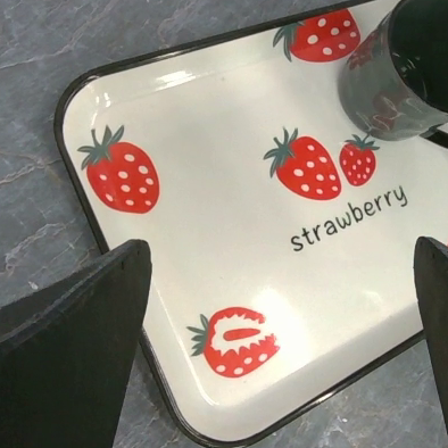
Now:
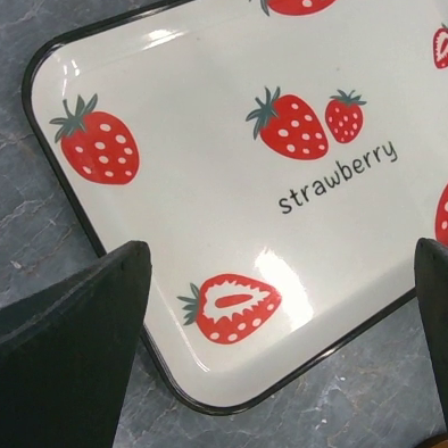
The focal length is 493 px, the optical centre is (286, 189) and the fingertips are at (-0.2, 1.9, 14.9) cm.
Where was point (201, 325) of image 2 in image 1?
[208, 357]
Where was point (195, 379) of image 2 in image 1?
[199, 411]
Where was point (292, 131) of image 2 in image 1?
[307, 171]
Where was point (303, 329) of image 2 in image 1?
[307, 367]
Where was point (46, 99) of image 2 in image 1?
[76, 127]
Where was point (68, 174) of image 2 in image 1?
[91, 200]
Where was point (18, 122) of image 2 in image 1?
[47, 148]
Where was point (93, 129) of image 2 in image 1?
[118, 158]
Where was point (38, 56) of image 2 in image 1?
[72, 86]
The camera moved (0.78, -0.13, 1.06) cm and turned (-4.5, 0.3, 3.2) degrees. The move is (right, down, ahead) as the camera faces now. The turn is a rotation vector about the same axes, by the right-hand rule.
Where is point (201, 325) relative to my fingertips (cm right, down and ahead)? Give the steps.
Same point in image 1: (208, 357)
Lens distortion: small
Corrected for the turn = (208, 357) rotated by (4.5, -0.3, -3.2) degrees = (215, 319)
Parallax in x = 215 − 201 = 14 px
Pixels from centre = 215 − 286 = -71 px
Depth = (focal length × move right − pixels from centre × move ahead) / parallax = (493 × 0.78 − (-71) × 1.06) / 14 = (384.54 − (-75.26)) / 14 = 459.8 / 14 = 32.8 cm
Right of the camera = (x − centre x) × depth / focal length = (201 − 286) × 32.8 / 493 = -5.7 cm
Down from the camera = (y − centre y) × depth / focal length = (325 − 189) × 32.8 / 493 = 9.0 cm
Offset = (right, down, depth) − fingertips = (-5.7, 9.0, 32.8) − (-0.2, 1.9, 14.9) = (-5.5, 7.1, 17.9) cm
Between the fingers? no
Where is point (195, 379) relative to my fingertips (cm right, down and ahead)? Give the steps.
Same point in image 1: (199, 411)
Lens distortion: small
Corrected for the turn = (199, 411) rotated by (4.5, -0.3, -3.2) degrees = (210, 370)
Parallax in x = 210 − 195 = 15 px
Pixels from centre = 210 − 286 = -76 px
Depth = (focal length × move right − pixels from centre × move ahead) / parallax = (493 × 0.78 − (-76) × 1.06) / 15 = (384.54 − (-80.56)) / 15 = 465.1 / 15 = 31.0 cm
Right of the camera = (x − centre x) × depth / focal length = (195 − 286) × 31.0 / 493 = -5.7 cm
Down from the camera = (y − centre y) × depth / focal length = (379 − 189) × 31.0 / 493 = 11.9 cm
Offset = (right, down, depth) − fingertips = (-5.7, 11.9, 31.0) − (-0.2, 1.9, 14.9) = (-5.5, 10.0, 16.1) cm
Between the fingers? no
